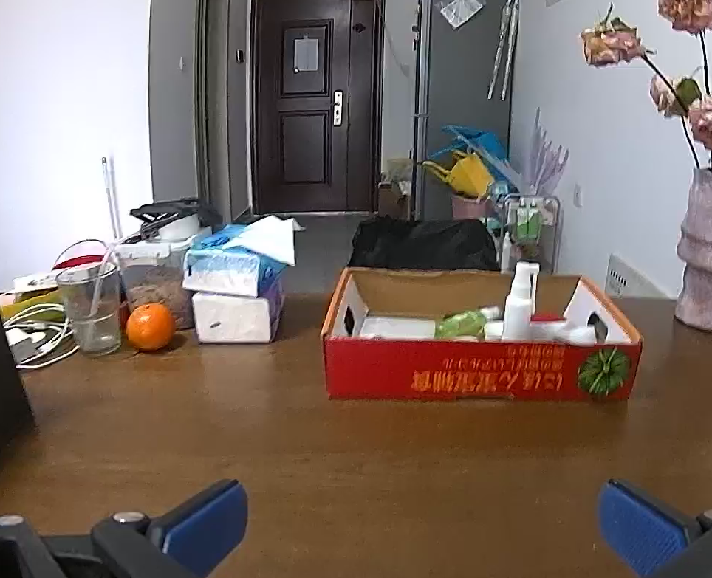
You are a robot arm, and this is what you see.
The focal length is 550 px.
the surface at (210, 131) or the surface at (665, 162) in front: The surface at (665, 162)
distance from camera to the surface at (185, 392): 0.58 m
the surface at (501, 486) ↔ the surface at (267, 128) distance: 4.83 m
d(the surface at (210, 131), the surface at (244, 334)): 3.73 m
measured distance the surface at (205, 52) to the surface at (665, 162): 3.57 m
